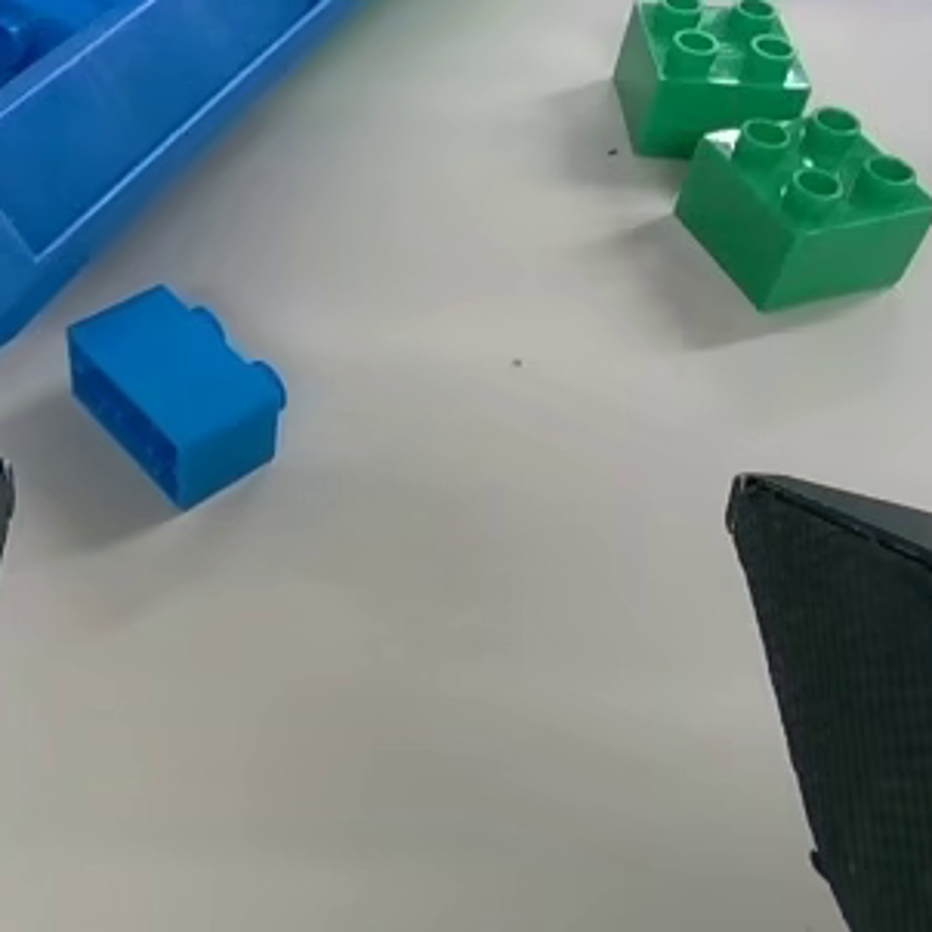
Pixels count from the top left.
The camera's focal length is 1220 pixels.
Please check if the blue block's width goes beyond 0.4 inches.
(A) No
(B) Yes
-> (B) Yes
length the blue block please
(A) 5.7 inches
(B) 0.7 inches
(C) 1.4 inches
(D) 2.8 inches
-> (C) 1.4 inches
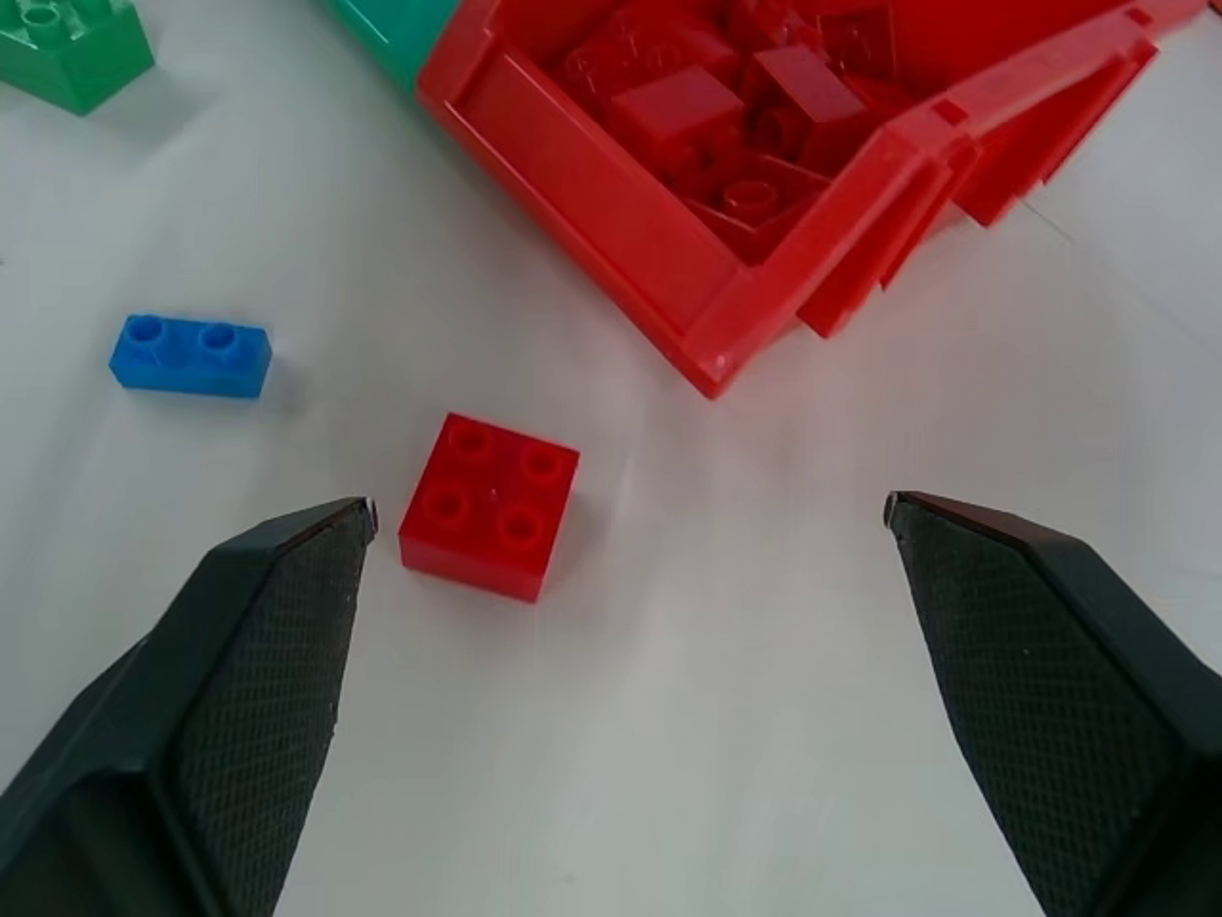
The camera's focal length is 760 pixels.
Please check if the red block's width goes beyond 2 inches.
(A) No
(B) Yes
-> (A) No
